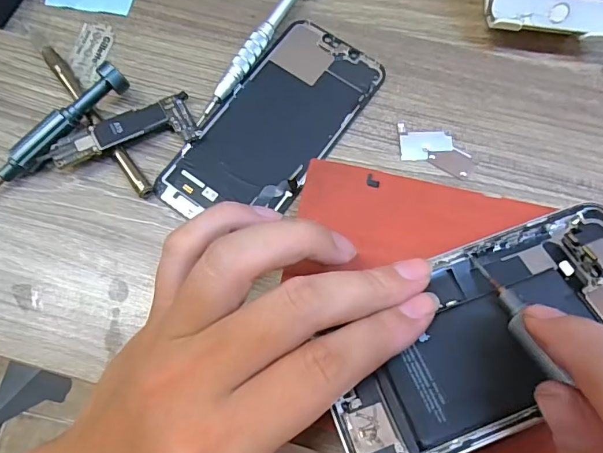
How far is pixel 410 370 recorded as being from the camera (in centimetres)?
17.3

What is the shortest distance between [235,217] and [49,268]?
12.3cm

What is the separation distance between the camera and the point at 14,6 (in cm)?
28.2

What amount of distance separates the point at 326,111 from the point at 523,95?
0.119 metres

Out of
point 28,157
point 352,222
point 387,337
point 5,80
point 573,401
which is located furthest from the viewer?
point 5,80

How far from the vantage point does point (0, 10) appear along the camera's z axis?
0.273 meters

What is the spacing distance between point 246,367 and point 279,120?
0.159 meters

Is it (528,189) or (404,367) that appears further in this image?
(528,189)

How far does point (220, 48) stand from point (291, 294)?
0.187 m

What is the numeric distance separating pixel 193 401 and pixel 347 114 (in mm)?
182

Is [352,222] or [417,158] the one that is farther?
[417,158]

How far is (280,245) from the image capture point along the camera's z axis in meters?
0.160

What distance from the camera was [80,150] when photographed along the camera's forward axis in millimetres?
243

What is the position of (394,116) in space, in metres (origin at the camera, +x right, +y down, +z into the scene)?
(0.055, -0.065, 0.268)

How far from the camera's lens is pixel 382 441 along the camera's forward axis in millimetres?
161

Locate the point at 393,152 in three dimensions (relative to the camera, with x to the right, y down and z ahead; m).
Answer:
(0.053, -0.043, 0.262)

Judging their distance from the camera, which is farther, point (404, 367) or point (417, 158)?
point (417, 158)

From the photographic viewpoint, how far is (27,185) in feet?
0.830

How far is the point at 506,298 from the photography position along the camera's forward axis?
17.6 centimetres

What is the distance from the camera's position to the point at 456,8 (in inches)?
11.47

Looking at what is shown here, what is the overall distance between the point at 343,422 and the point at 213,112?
181 mm

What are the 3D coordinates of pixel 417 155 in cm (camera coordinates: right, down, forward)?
(6.6, -4.0, 26.1)

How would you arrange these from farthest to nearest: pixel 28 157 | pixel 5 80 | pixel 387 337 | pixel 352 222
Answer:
1. pixel 5 80
2. pixel 28 157
3. pixel 352 222
4. pixel 387 337
